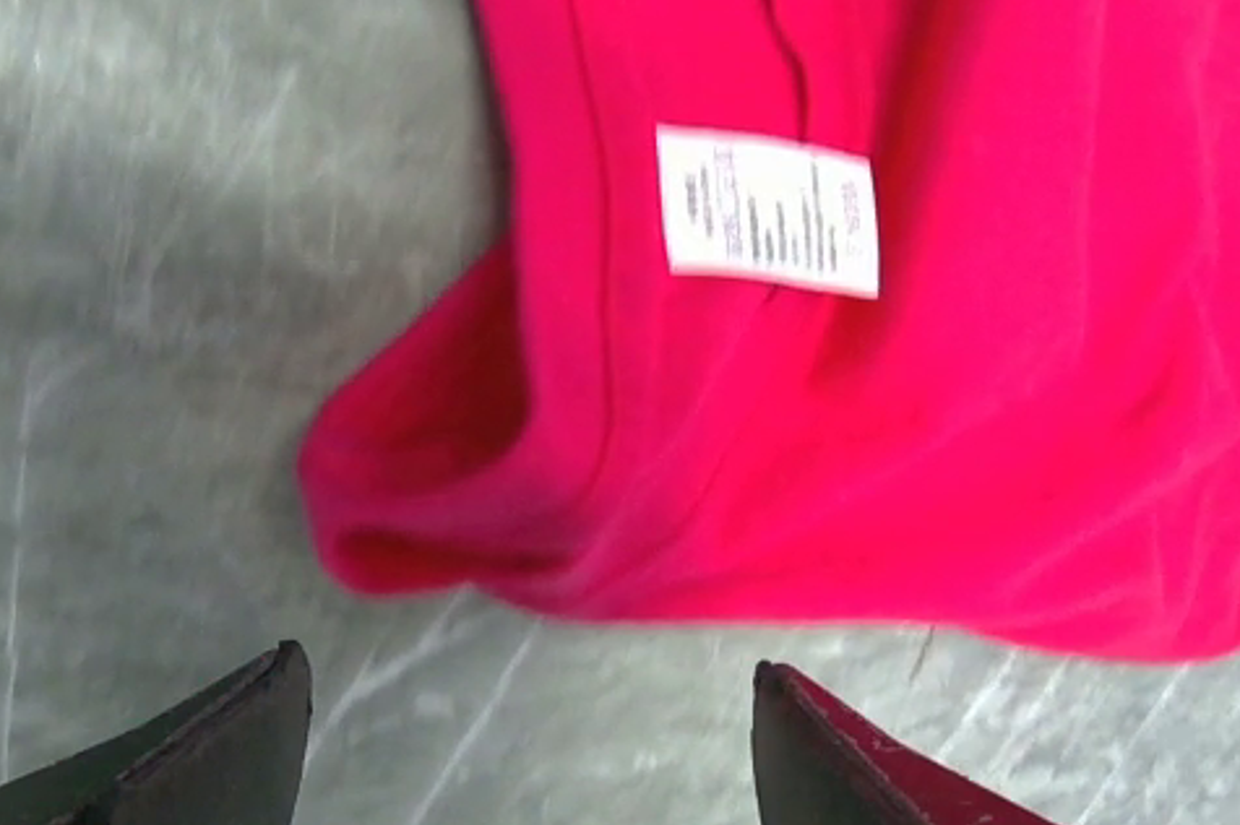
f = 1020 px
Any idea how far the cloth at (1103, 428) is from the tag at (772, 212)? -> 130 mm
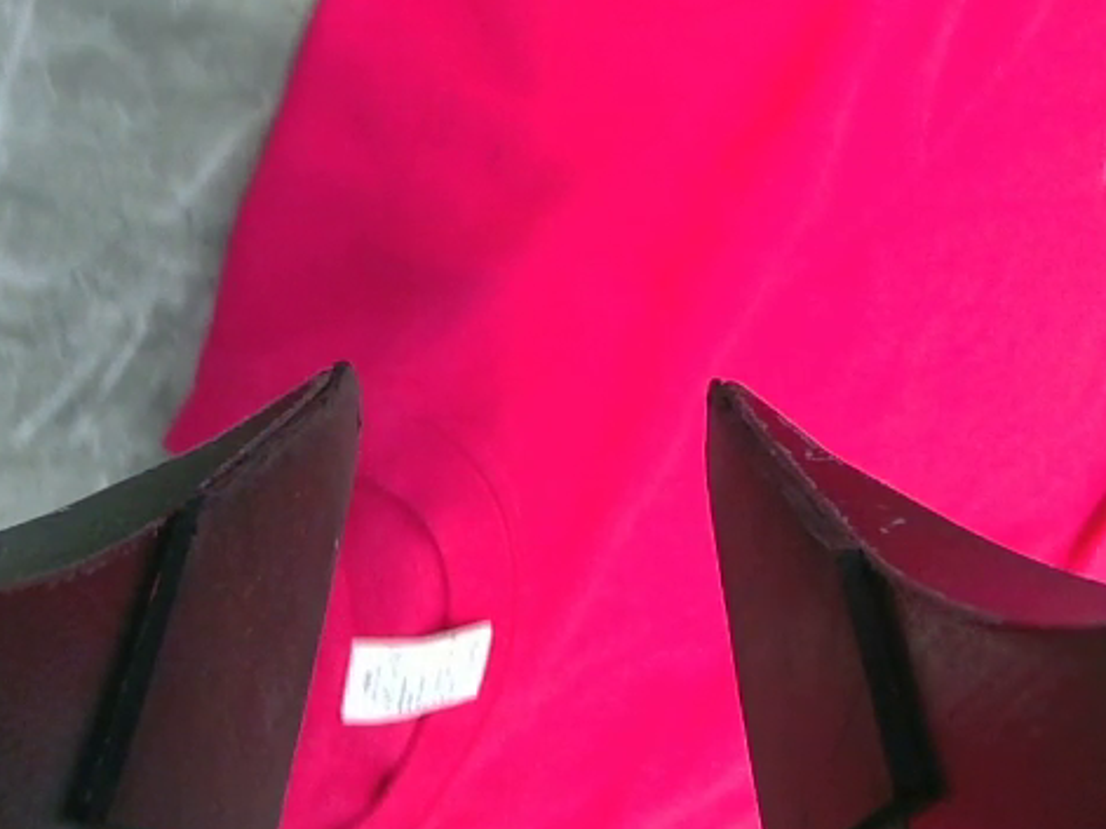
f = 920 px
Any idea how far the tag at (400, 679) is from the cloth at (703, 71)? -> 188 mm
